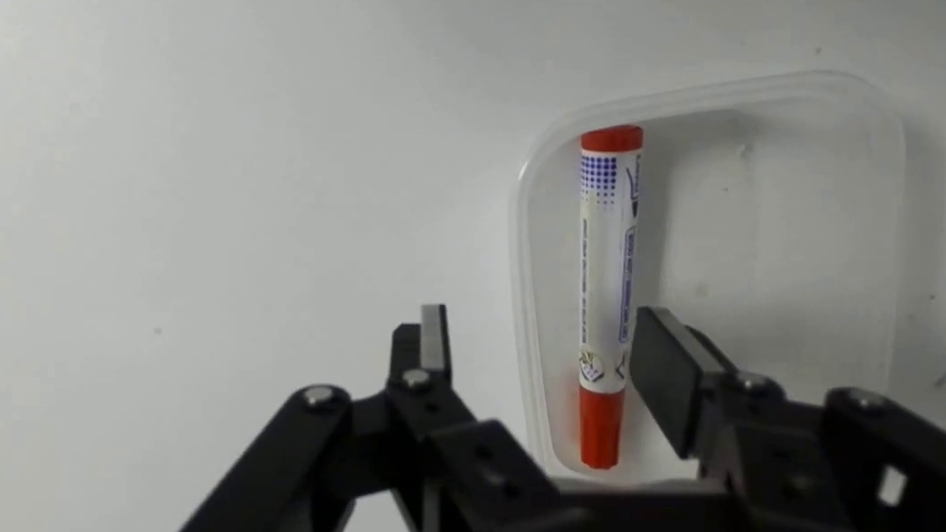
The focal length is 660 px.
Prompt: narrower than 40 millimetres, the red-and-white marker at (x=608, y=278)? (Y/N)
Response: Y

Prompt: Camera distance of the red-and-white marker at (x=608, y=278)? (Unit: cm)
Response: 23.2 centimetres

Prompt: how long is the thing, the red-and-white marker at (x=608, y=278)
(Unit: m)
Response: 0.130 metres

